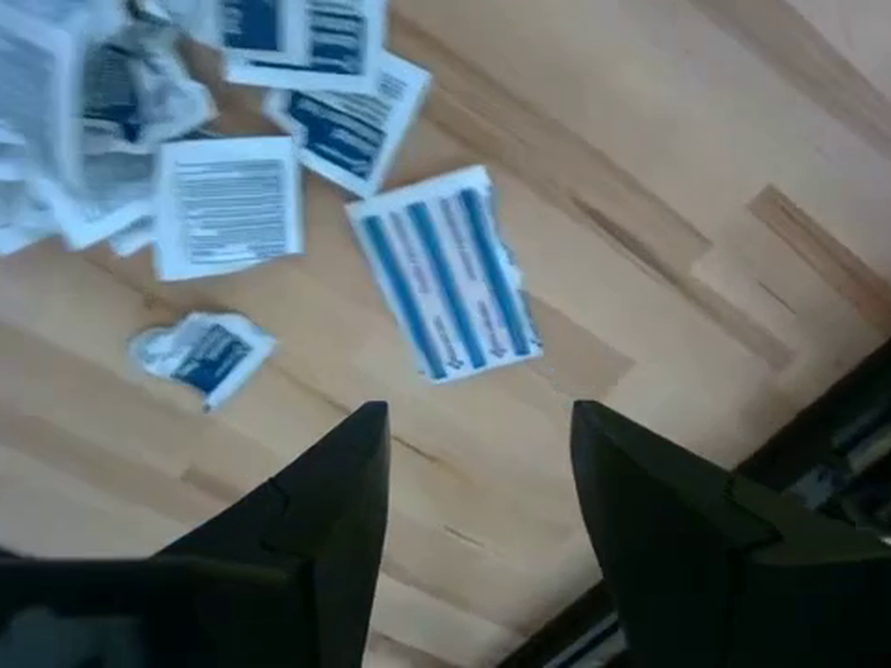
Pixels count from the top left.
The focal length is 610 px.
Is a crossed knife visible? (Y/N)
N
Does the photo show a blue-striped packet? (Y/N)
Y
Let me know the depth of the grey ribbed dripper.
This image doesn't seem to have a grey ribbed dripper in it.
